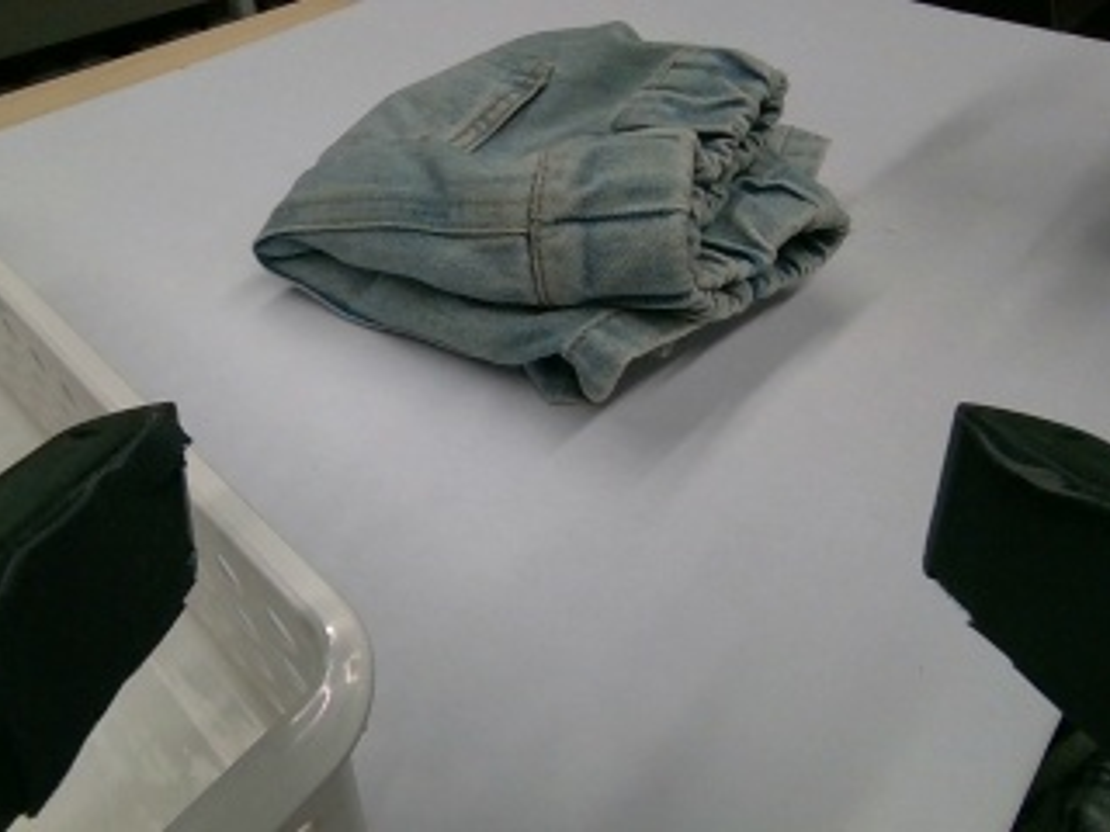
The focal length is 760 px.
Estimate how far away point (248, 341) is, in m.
0.275
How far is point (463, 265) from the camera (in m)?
0.234
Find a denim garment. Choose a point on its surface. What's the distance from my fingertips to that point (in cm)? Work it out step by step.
Where the fingertips would meet: pixel (567, 466), depth ≈ 11.4 cm
Denim garment: pixel (549, 192), depth ≈ 21.9 cm
Ahead = object depth - fingertip depth = 21.9 - 11.4 = 10.5 cm
Right of the fingertips ≈ 0.4 cm
Down from the fingertips ≈ -7.3 cm
Straight-line distance = sqrt(ahead^2 + right^2 + down^2) = sqrt(10.5^2 + 0.4^2 + (-7.3)^2) = 12.8 cm
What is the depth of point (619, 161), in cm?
21.9
